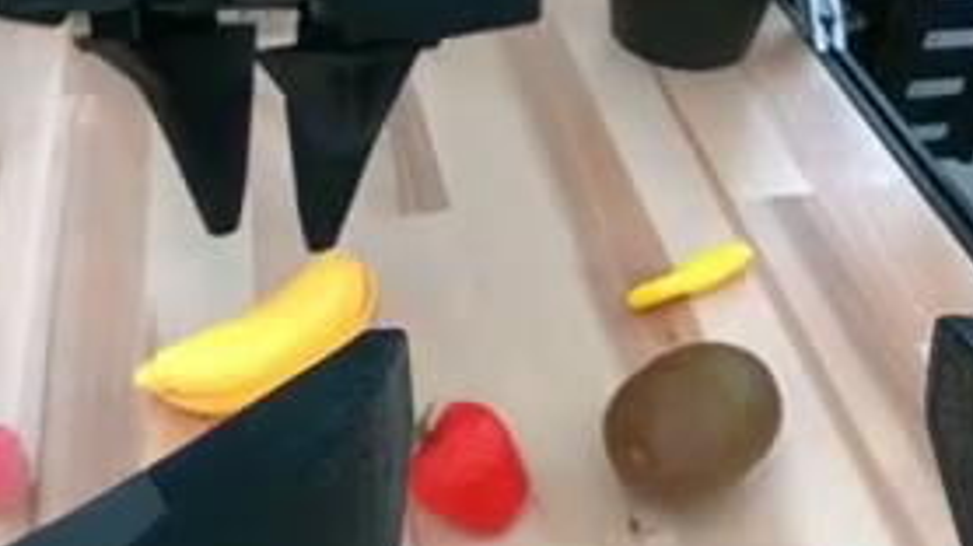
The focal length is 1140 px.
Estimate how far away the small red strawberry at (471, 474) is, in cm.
38.3
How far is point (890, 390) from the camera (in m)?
0.464
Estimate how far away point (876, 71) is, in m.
0.837
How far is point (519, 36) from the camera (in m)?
0.653
